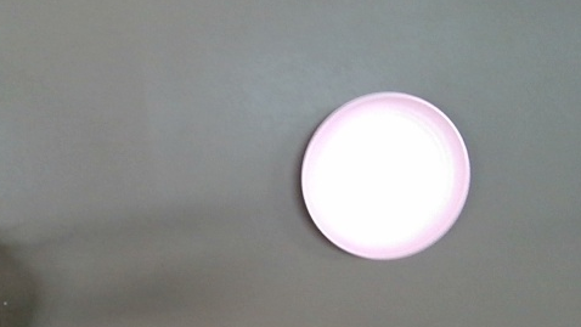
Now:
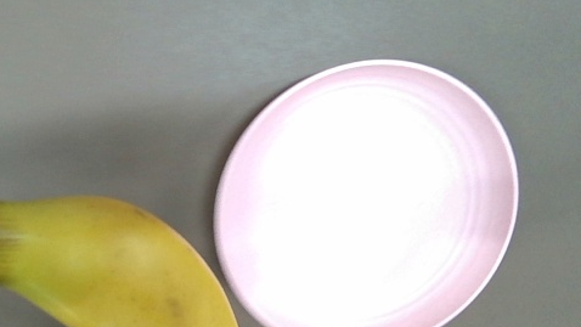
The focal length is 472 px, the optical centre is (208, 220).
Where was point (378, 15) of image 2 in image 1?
[389, 71]
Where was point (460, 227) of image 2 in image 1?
[438, 187]
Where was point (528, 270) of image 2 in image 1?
[483, 216]
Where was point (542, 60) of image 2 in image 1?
[481, 95]
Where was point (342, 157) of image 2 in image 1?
[370, 145]
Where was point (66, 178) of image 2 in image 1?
[218, 155]
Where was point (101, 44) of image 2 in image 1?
[243, 85]
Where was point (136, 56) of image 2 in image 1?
[260, 91]
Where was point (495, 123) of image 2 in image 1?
[453, 127]
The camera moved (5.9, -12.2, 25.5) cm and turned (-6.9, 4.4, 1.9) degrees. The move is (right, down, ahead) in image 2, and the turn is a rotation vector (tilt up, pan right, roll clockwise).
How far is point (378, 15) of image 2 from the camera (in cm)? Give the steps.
Same point in image 1: (389, 71)
Lens distortion: small
Without the rotation = (389, 71) rotated by (6.9, -4.4, -1.9) degrees = (350, 5)
Disparity in x = 350 - 378 = -28 px
Pixels from centre = 350 - 208 = 142 px
Depth = (focal length * move right - pixels from centre * move ahead) / disparity = (472 * 5.9 - 142 * 25.5) / (-28) = (2784.8 - 3621) / (-28) = -836.2 / (-28) = 29.9 cm
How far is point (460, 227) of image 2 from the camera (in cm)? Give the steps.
Same point in image 1: (438, 187)
Lens distortion: small
Without the rotation = (438, 187) rotated by (6.9, -4.4, -1.9) degrees = (396, 124)
Disparity in y = 124 - 227 = -103 px
Pixels from centre = 124 - 220 = -96 px
Depth = (focal length * move down - pixels from centre * move ahead) / disparity = (472 * (-12.2) - (-96) * 25.5) / (-103) = (-5758.4 - (-2448)) / (-103) = -3310.4 / (-103) = 32.1 cm
